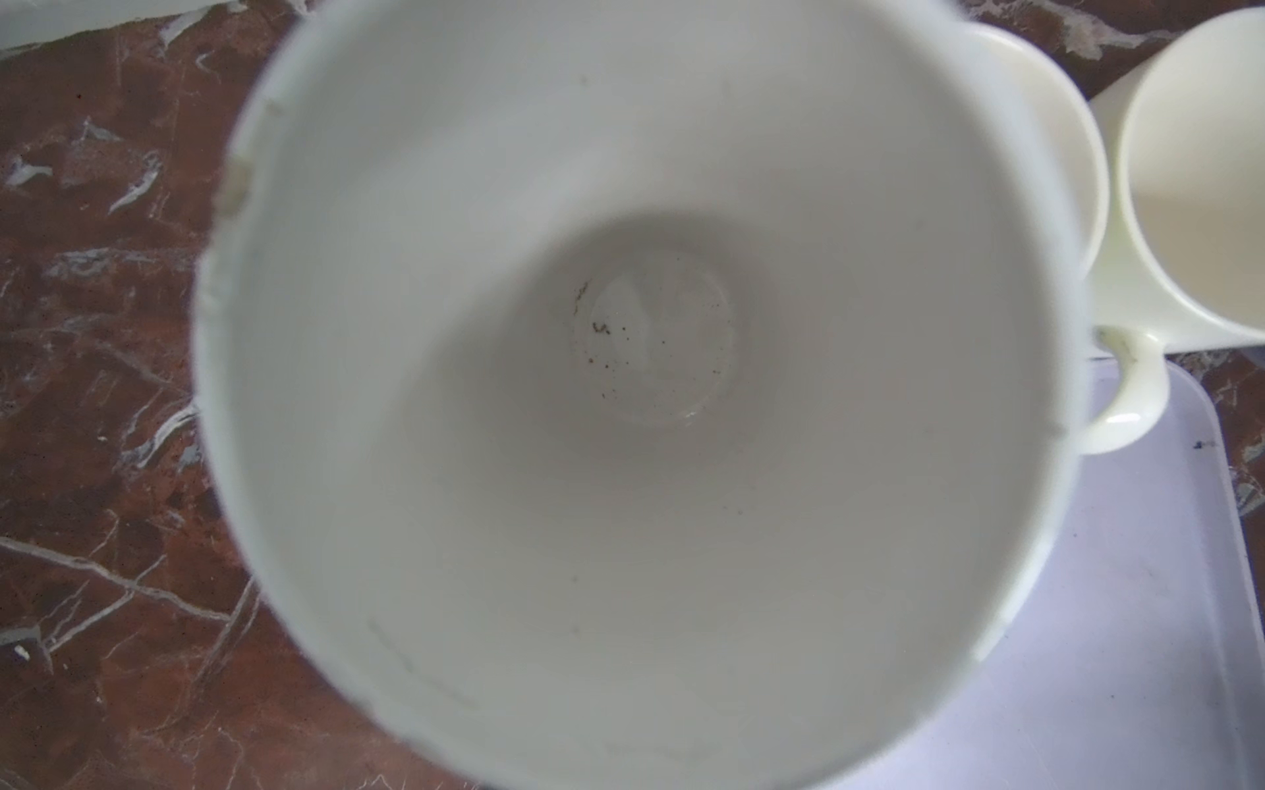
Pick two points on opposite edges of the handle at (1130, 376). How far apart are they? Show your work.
True size ≈ 3.2 cm
Edges: (1121, 447), (1136, 331)
Size in the image = sqrt((1136 - 1121)^2 + (447 - 331)^2) = 117 px
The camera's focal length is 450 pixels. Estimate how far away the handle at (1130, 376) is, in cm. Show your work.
Depth = focal length * true size / size in the image = 450 * 3.2 / 117 = 12.3 cm
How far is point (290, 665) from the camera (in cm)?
21.8
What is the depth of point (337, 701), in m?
0.217
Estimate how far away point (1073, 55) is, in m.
0.220
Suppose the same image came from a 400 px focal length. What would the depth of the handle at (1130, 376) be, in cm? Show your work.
Depth = focal length * true size / size in the image = 400 * 3.2 / 117 = 10.9 cm
